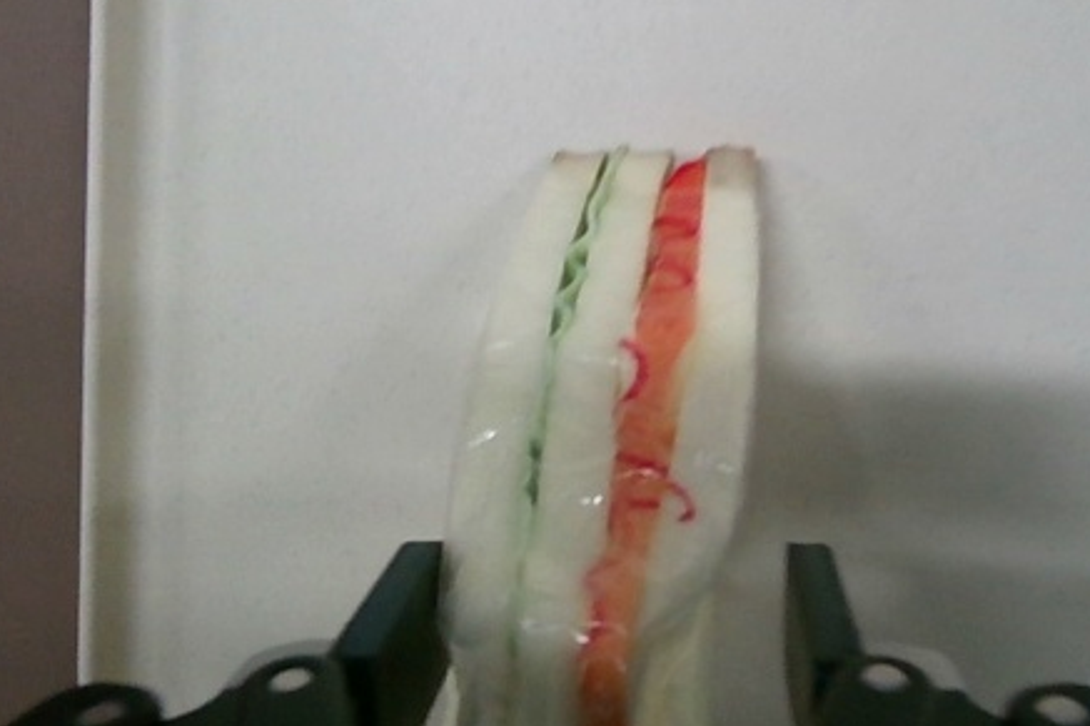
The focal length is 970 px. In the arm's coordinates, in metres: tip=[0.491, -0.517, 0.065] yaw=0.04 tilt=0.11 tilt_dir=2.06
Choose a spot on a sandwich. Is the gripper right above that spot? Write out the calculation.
Sandwich: at (612, 462)
Spot straight below the gripper: (620, 584)
Error right in the image ≈ 0.001 m
Error up in the image ≈ 0.025 m
Image right, in the arm's axes = (cos(yaw), sin(yaw)) = (cos(0.04), sin(0.04)) = (0.999, 0.040)
Image up, in the arm's axes = (-sin(yaw), cos(yaw)) = (-0.040, 0.999)
Move = error right * image right + error up * image up = 0.001 * (0.999, 0.040) + 0.025 * (-0.040, 0.999) = (0.000, 0.025) m
New position = tip + move = (0.491, -0.517) + (0.000, 0.025) = (0.491, -0.492) m
Length of the move = sqrt(0.000^2 + 0.025^2) = 0.025 m
Lined up (within 0.02 m)? 0.025 >= 0.02, so no
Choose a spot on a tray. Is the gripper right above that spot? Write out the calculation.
Tray: at (1086, 38)
Spot straight below the gripper: (620, 584)
Error right in the image ≈ 0.097 m
Error up in the image ≈ 0.099 m
Image right, in the arm's axes = (cos(yaw), sin(yaw)) = (cos(0.04), sin(0.04)) = (0.999, 0.040)
Image up, in the arm's axes = (-sin(yaw), cos(yaw)) = (-0.040, 0.999)
Move = error right * image right + error up * image up = 0.097 * (0.999, 0.040) + 0.099 * (-0.040, 0.999) = (0.093, 0.103) m
New position = tip + move = (0.491, -0.517) + (0.093, 0.103) = (0.584, -0.414) m
Length of the move = sqrt(0.093^2 + 0.103^2) = 0.139 m
Lined up (within 0.02 m)? 0.139 >= 0.02, so no
